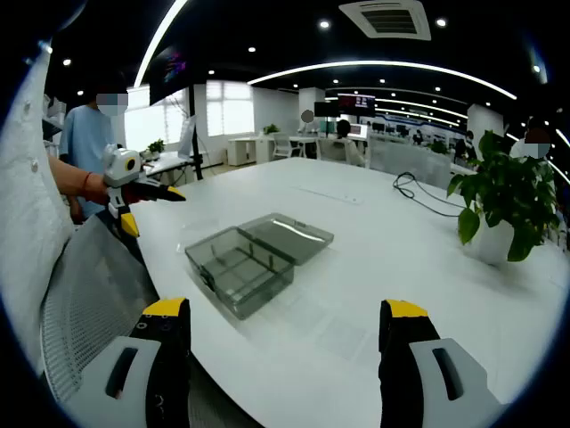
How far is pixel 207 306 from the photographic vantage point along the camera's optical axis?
24.1 centimetres

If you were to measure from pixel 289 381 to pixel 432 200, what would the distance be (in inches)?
32.02

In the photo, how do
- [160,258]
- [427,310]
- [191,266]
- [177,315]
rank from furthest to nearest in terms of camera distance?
[160,258]
[191,266]
[427,310]
[177,315]

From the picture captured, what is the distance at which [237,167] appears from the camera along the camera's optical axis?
4.63 metres

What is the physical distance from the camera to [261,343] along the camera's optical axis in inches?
7.58

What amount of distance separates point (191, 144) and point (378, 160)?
1624mm

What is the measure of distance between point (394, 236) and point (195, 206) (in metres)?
0.59

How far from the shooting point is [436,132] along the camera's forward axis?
14.280ft

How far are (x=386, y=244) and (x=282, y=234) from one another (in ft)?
0.75

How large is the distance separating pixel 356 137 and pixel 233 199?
8.355ft

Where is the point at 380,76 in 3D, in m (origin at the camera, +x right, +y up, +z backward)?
(2.615, 3.903, -3.589)

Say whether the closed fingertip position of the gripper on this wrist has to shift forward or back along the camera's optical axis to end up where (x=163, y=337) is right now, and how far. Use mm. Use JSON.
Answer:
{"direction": "back", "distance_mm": 65}

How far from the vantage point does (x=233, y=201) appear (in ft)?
2.00

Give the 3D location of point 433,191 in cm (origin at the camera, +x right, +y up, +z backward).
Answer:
(74.3, 13.7, -72.9)

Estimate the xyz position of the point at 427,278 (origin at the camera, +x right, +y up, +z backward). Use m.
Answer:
(0.263, -0.111, -0.262)

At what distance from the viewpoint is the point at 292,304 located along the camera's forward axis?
0.25 m

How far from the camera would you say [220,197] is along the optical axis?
64.5cm

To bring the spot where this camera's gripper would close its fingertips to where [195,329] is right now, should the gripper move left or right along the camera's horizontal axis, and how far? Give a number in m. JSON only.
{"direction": "left", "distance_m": 0.125}

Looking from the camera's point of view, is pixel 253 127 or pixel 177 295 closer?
pixel 177 295

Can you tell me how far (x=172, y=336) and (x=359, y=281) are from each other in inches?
11.19

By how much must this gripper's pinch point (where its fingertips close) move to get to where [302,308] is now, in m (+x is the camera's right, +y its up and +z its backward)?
(0.020, -0.065, -0.117)

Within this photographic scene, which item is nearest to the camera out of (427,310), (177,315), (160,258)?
(177,315)

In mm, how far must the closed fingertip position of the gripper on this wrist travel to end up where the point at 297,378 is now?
115

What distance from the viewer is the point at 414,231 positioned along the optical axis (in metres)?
0.41

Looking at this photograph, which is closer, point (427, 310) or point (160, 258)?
point (427, 310)

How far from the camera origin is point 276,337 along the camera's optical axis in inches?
7.93
